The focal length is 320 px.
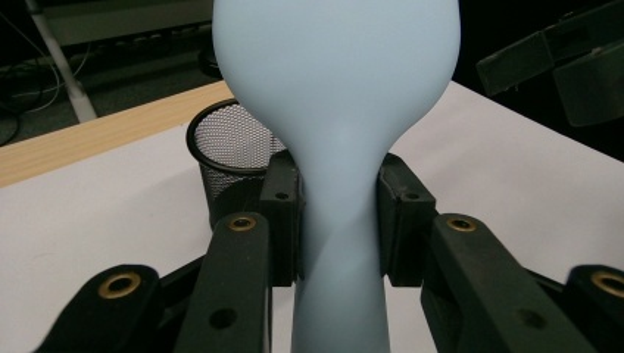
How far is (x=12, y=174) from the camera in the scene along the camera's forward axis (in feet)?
1.101

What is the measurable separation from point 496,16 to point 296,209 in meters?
0.720

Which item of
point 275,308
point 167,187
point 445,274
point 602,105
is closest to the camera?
point 445,274

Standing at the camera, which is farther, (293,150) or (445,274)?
(293,150)

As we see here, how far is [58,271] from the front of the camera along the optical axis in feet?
0.806

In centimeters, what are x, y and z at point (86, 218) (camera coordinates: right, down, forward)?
(-20.1, 3.7, 28.1)

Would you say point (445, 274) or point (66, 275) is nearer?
point (445, 274)

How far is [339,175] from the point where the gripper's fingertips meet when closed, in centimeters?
1.7

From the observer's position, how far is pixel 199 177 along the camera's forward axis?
0.326 m

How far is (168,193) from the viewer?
12.16 inches

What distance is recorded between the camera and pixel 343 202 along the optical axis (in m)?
0.094

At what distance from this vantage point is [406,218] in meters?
0.081

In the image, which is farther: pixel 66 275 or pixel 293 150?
pixel 66 275

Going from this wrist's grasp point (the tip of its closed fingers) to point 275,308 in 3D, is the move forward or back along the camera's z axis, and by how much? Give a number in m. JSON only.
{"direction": "forward", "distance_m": 0.128}

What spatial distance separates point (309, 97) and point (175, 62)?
6.298 ft

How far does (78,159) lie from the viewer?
0.357 meters

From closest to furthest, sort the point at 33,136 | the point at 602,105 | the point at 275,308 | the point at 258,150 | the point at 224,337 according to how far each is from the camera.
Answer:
the point at 224,337 → the point at 602,105 → the point at 275,308 → the point at 258,150 → the point at 33,136

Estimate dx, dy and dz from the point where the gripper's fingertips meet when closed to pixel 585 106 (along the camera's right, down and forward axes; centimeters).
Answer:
(8.8, -2.7, 0.2)

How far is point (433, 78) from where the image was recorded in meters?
0.096

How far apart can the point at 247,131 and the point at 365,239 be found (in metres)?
0.203

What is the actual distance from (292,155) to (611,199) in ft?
1.368

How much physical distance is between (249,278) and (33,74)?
211.2 cm

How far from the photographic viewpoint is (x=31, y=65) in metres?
1.553

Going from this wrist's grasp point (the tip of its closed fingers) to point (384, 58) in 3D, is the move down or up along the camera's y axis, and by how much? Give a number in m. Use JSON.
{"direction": "up", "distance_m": 0.035}

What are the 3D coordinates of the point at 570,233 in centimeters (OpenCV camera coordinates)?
(25.5, 5.6, 31.2)

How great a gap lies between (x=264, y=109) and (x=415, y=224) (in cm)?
5.6

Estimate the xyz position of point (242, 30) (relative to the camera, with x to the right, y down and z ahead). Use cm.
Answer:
(-2.0, -4.2, 9.2)
